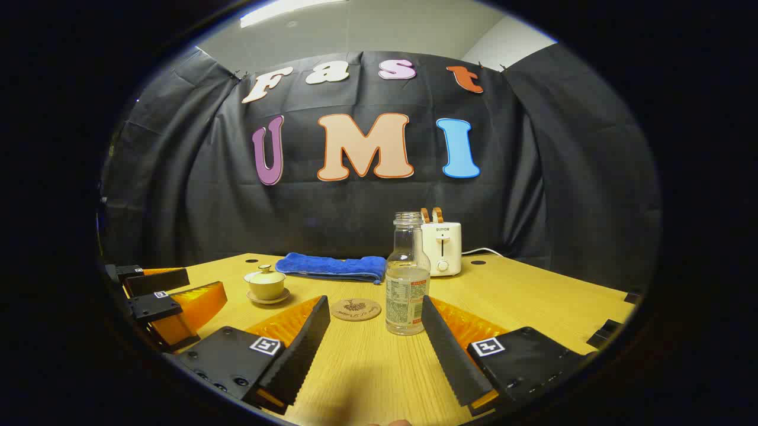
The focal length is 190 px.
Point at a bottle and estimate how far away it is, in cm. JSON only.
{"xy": [409, 265], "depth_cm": 24.5}
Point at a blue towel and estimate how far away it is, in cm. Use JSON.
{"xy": [324, 268], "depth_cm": 53.9}
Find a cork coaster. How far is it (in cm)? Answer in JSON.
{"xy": [351, 309], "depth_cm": 33.6}
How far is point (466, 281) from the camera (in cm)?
47.1
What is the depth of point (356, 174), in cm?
75.9
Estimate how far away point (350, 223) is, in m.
0.768
